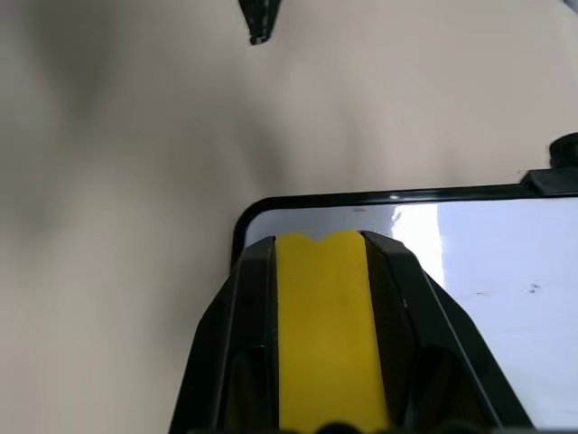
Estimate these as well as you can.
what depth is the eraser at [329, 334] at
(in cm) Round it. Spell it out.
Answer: eight centimetres
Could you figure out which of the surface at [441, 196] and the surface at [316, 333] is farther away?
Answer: the surface at [441, 196]
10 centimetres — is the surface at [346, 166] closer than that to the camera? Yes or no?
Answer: no
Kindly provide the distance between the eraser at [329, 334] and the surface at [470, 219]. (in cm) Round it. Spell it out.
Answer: six centimetres
